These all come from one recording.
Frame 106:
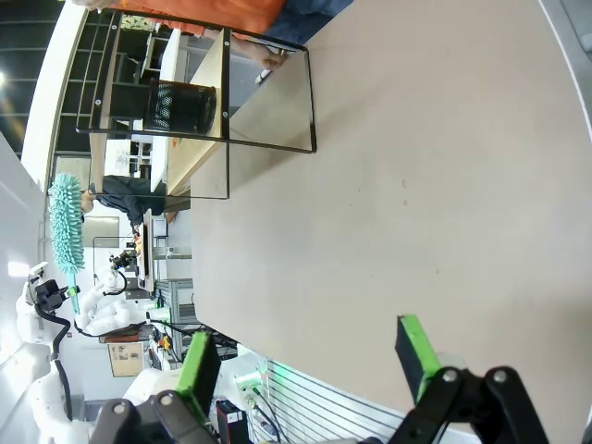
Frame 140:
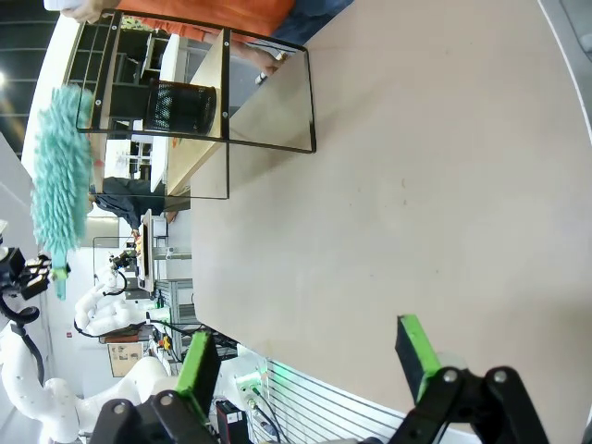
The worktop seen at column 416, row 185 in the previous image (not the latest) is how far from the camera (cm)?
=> 36.1
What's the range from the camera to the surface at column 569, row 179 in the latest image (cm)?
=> 21.2
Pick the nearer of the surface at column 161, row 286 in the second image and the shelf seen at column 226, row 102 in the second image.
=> shelf seen at column 226, row 102 in the second image
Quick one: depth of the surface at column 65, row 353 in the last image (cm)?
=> 486.9
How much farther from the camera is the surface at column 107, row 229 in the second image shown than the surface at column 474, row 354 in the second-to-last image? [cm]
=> 534.8
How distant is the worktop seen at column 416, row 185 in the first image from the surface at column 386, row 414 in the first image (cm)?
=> 47.2
